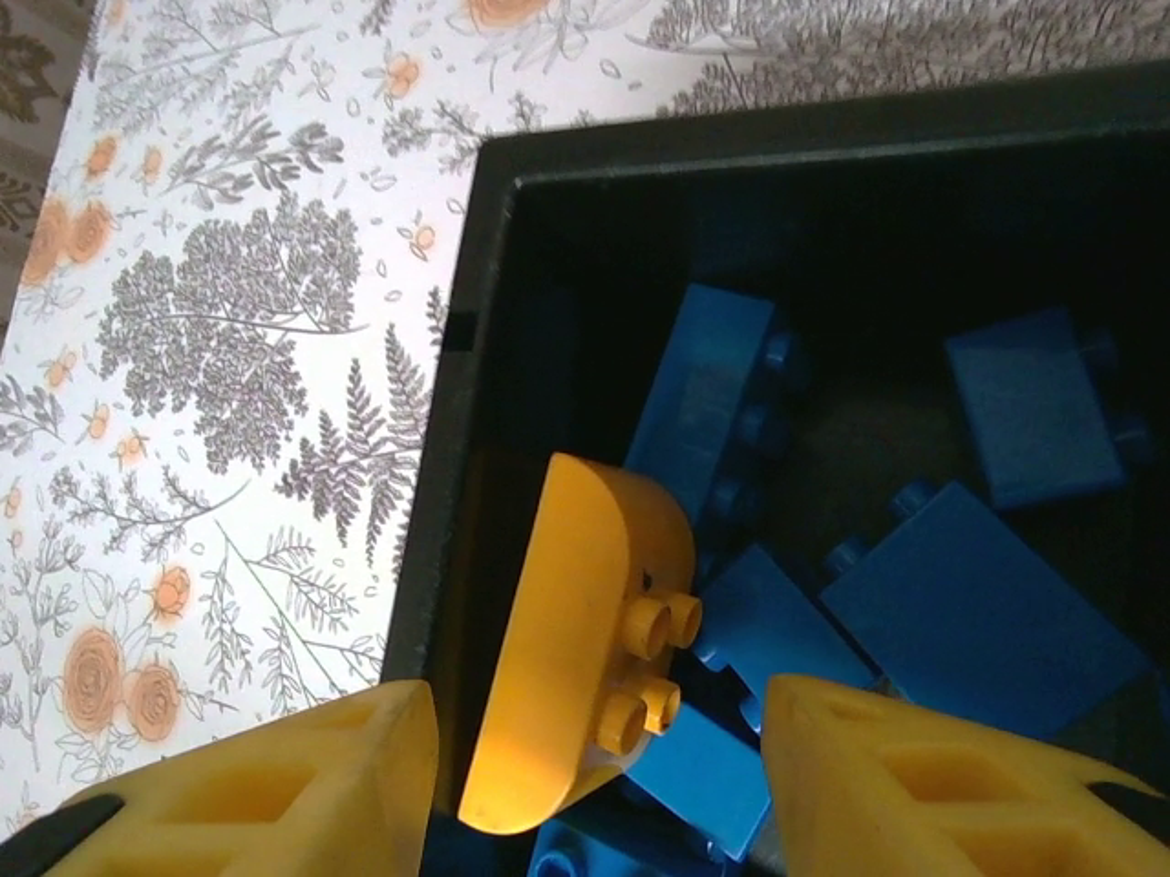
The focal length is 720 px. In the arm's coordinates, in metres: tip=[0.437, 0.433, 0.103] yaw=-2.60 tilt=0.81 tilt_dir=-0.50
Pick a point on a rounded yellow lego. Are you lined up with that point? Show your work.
Rounded yellow lego: pixel (576, 622)
Going straight down, the gripper lands at: (715, 677)
Offset right in the image: about -0.010 m
Offset up in the image: about 0.011 m
Image right, in the arm's axes = (cos(yaw), sin(yaw)) = (cos(-2.60), sin(-2.60)) = (-0.857, -0.516)
Image up, in the arm's axes = (-sin(yaw), cos(yaw)) = (0.516, -0.857)
Move = offset right * image right + offset up * image up = -0.010 * (-0.857, -0.516) + 0.011 * (0.516, -0.857) = (0.014, -0.004) m
New position = tip + move = (0.437, 0.433) + (0.014, -0.004) = (0.451, 0.429) m
Distance to move = sqrt(0.014^2 + (-0.004)^2) = 0.015 m
Lined up (within 0.02 m)? 0.015 < 0.02, so yes
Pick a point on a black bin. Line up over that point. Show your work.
Black bin: pixel (457, 457)
Going straight down, the gripper lands at: (715, 677)
Offset right in the image: about -0.025 m
Offset up in the image: about 0.037 m
Image right, in the arm's axes = (cos(yaw), sin(yaw)) = (cos(-2.60), sin(-2.60)) = (-0.857, -0.516)
Image up, in the arm's axes = (-sin(yaw), cos(yaw)) = (0.516, -0.857)
Move = offset right * image right + offset up * image up = -0.025 * (-0.857, -0.516) + 0.037 * (0.516, -0.857) = (0.041, -0.019) m
New position = tip + move = (0.437, 0.433) + (0.041, -0.019) = (0.478, 0.414) m
Distance to move = sqrt(0.041^2 + (-0.019)^2) = 0.045 m
Lined up already (within 0.02 m)? 0.045 >= 0.02, so no
